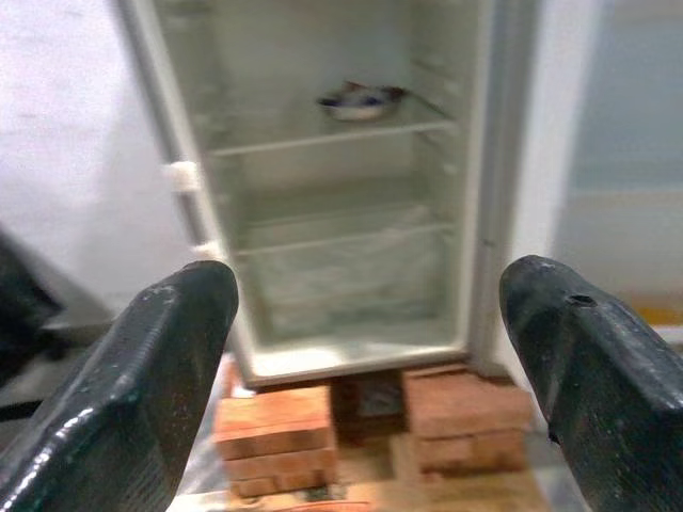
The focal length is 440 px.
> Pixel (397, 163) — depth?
93.2 centimetres
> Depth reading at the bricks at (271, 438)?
75.0 centimetres
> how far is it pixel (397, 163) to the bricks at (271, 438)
59.7 centimetres
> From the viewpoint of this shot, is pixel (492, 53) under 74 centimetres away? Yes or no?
yes
